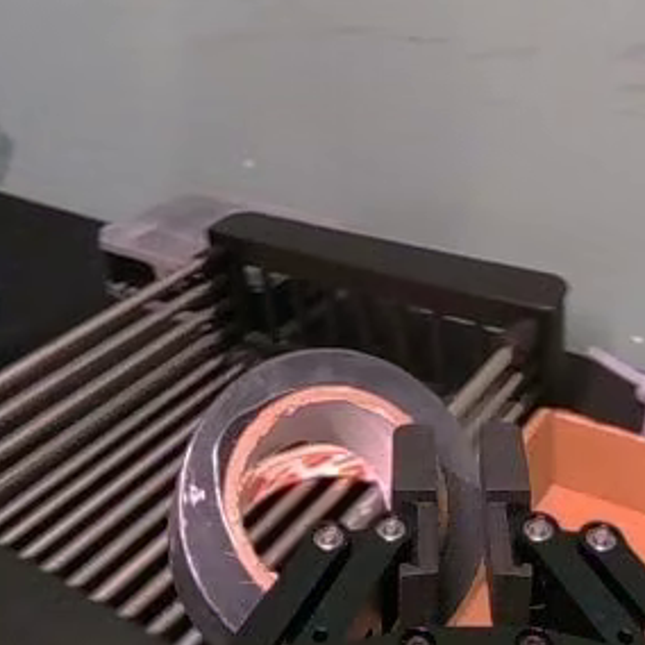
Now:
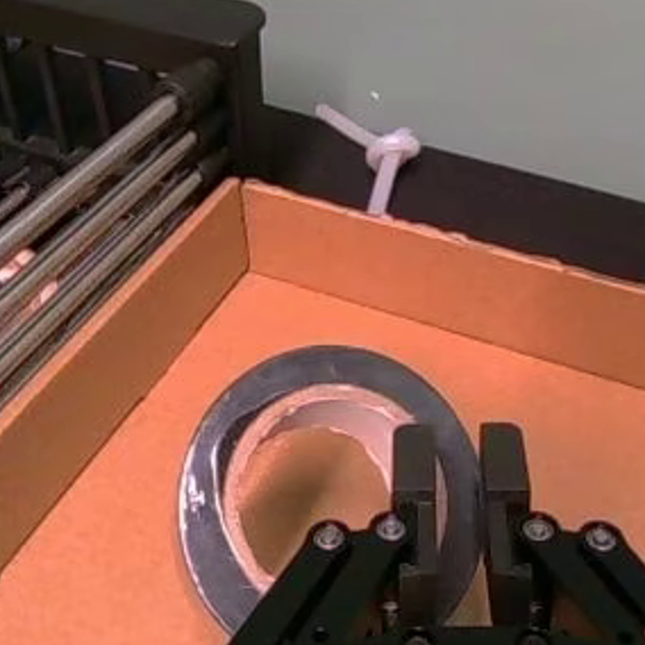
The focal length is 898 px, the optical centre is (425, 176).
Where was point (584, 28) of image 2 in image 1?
out of view
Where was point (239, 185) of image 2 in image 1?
[550, 413]
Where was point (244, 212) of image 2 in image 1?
[552, 435]
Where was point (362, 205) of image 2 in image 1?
[641, 431]
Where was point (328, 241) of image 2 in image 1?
[619, 461]
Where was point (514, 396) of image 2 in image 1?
out of view
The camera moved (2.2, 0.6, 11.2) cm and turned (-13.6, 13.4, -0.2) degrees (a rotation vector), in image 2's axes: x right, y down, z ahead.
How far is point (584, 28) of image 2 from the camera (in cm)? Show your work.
In image 1: out of view, so can't triangulate
Estimated depth ≈ 34.9 cm
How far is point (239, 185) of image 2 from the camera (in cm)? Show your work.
In image 1: (550, 413)
Lens distortion: small
With the camera's turn undone = (550, 413) rotated by (13.6, -13.4, 0.2) degrees = (337, 193)
Parallax in x = 337 - 239 = 98 px
Pixels from centre = 337 - 425 = -88 px
Depth = (focal length * move right - pixels from centre * move ahead) / parallax = (898 * 2.2 - (-88) * 11.2) / 98 = (1975.6 - (-985.6)) / 98 = 2961.2 / 98 = 30.2 cm
